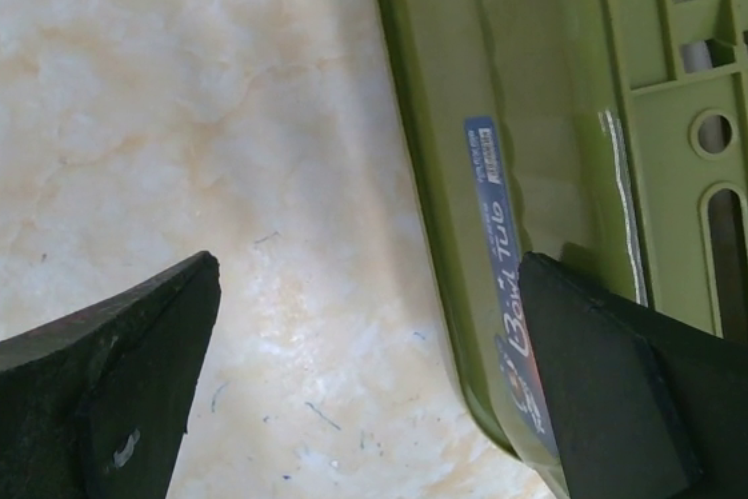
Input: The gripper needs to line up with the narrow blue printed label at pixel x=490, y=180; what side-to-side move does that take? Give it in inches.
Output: right 1.5 inches
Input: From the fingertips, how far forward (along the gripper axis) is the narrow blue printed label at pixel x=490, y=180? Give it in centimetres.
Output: approx. 3.4 centimetres
